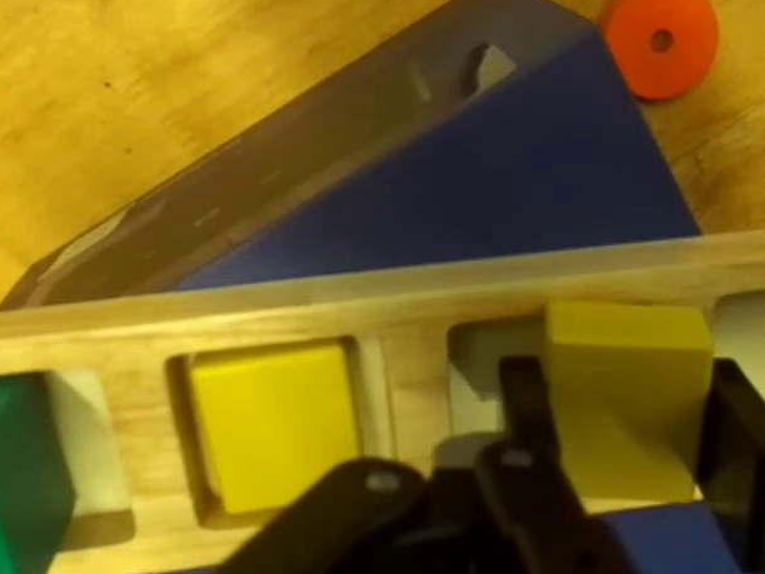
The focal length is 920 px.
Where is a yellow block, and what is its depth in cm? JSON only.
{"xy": [271, 392], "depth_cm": 16.8}
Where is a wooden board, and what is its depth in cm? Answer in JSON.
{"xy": [110, 348], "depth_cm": 16.0}
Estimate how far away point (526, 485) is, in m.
0.119
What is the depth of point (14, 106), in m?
0.270
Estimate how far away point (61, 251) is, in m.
0.279
